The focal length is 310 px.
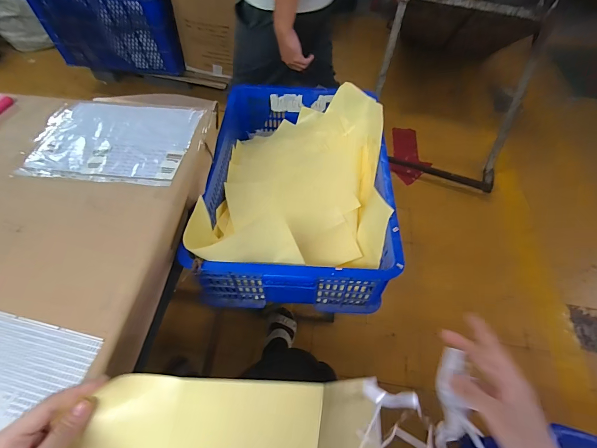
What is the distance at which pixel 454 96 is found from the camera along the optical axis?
5.997ft

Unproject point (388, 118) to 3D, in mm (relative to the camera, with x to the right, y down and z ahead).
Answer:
(542, -637, 1889)

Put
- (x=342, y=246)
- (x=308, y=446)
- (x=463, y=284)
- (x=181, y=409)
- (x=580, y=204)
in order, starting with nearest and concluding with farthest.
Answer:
(x=181, y=409) → (x=308, y=446) → (x=342, y=246) → (x=463, y=284) → (x=580, y=204)

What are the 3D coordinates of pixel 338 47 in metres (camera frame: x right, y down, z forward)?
(0.290, -1.288, 2.287)

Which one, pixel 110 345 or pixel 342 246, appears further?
pixel 342 246

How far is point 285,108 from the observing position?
36.41 inches

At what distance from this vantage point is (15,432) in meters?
0.250

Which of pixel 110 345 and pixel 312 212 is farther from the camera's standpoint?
pixel 312 212

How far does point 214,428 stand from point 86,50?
2054 mm

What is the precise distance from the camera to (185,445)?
1.005 ft

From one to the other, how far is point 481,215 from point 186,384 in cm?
159.9

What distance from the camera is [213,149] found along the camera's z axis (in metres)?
0.689

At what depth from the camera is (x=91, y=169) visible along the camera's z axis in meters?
0.593

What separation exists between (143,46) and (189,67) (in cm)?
23.1

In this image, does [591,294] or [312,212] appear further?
[591,294]

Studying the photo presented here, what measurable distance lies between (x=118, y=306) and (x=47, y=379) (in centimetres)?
11.0

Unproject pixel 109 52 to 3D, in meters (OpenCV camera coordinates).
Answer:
(-1.020, -0.925, 1.691)

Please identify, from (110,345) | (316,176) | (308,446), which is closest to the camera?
(308,446)

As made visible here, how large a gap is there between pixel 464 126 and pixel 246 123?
4.874ft

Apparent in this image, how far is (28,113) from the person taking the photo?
0.658 metres

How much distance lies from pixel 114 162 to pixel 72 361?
1.184ft

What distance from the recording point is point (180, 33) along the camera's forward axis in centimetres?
157.3

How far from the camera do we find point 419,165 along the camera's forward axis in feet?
5.262
